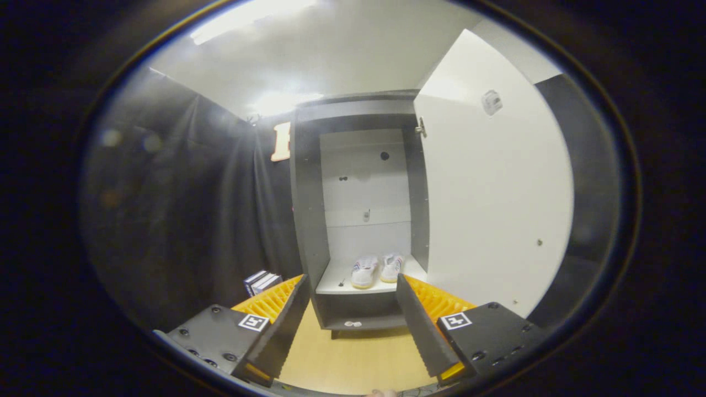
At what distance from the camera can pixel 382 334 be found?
0.537 meters

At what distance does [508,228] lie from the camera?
175mm

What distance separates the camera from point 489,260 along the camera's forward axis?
0.695 feet

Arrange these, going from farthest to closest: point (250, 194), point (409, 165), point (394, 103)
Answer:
point (250, 194) → point (409, 165) → point (394, 103)

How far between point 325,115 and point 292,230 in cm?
67.2

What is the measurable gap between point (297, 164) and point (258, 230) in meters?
0.693

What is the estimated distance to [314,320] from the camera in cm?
65.4

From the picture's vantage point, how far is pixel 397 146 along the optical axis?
707 millimetres

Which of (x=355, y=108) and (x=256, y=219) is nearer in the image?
(x=355, y=108)

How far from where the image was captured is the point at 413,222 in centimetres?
67.2

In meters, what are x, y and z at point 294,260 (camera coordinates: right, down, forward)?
(-0.342, 0.338, 0.891)

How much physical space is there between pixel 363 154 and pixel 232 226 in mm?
757

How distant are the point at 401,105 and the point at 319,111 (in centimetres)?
24.1

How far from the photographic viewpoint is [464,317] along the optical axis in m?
0.064

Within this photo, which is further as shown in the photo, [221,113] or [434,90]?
[221,113]

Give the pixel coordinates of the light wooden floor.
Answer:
(353, 358)

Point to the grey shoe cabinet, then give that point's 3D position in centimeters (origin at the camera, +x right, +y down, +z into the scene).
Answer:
[309, 220], at (-14.0, 5.0, 50.7)

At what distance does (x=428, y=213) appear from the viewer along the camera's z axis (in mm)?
486

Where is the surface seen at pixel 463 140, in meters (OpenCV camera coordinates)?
(0.181, -0.128, 0.253)
